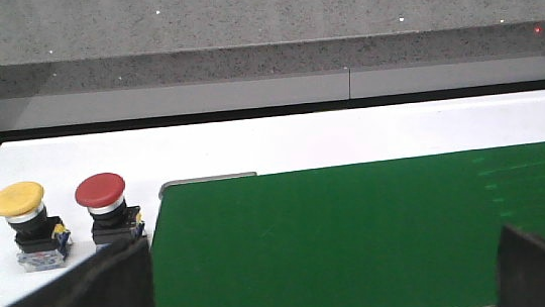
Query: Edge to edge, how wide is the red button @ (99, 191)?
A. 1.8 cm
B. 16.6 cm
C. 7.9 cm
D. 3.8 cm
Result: D
